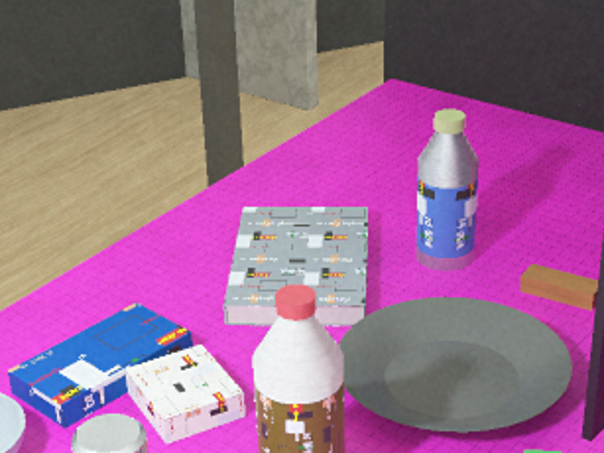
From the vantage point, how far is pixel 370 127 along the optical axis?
65.57 inches

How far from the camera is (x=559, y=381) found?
45.24 inches

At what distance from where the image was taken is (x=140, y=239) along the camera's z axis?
143.5cm

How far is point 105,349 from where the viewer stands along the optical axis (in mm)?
1202

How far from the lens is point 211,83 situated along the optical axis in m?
2.97

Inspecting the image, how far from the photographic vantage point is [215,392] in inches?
44.77

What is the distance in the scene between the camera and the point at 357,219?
1.41 metres

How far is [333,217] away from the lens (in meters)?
1.42
